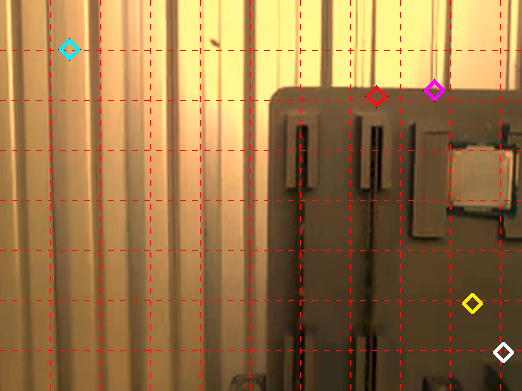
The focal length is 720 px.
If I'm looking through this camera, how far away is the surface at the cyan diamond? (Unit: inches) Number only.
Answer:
14.5
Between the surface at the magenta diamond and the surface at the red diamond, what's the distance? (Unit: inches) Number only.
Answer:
1.2
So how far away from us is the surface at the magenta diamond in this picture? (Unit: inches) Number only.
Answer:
14.1
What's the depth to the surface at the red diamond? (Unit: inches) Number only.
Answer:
14.1
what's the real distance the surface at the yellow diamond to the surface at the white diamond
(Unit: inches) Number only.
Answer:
1.2
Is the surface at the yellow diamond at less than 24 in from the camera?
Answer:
yes
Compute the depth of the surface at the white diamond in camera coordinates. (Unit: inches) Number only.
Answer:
14.6
